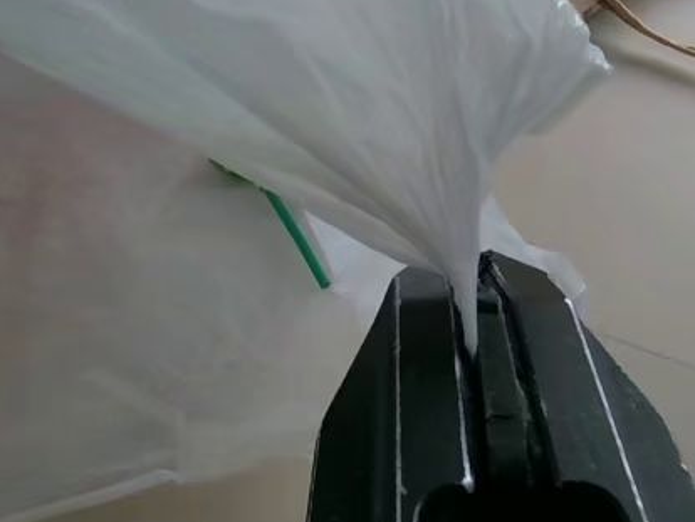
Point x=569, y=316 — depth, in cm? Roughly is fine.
The depth of point x=569, y=316 is 7 centimeters.

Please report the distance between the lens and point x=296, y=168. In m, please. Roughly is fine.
Seen from the camera, point x=296, y=168 lies at a depth of 0.10 meters.

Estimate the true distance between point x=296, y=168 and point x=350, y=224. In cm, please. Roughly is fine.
The straight-line distance between point x=296, y=168 and point x=350, y=224 is 1 centimeter.

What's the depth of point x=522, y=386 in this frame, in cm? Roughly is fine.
From the viewpoint of this photo, point x=522, y=386 is 6 centimeters away.

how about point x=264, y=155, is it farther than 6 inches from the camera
Nope.

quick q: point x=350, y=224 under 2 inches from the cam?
Nope.

